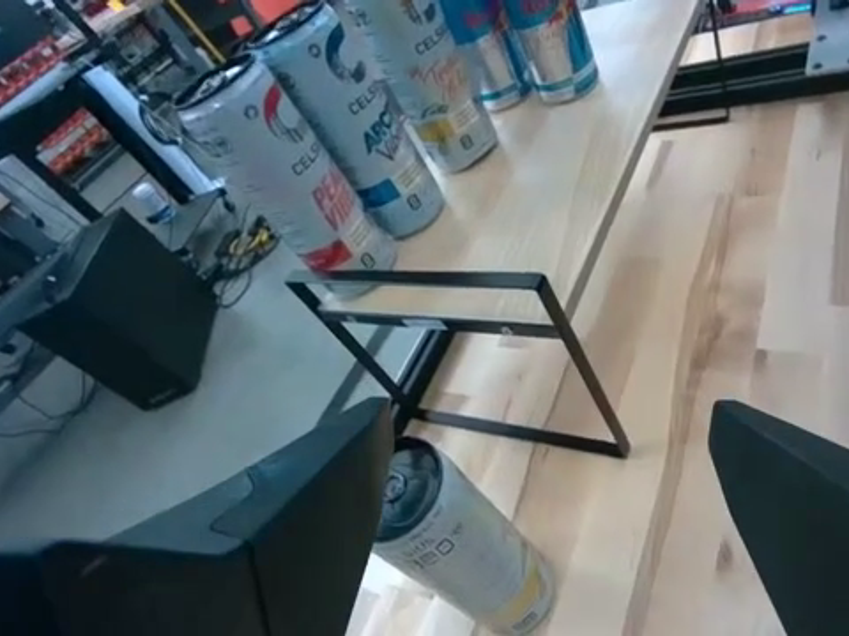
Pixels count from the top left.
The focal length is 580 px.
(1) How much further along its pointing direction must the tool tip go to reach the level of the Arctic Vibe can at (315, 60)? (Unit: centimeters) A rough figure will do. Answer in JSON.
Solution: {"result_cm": 27}
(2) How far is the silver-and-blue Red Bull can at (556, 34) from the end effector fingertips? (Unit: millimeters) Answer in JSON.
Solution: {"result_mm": 393}
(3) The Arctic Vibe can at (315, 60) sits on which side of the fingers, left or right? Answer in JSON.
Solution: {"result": "left"}
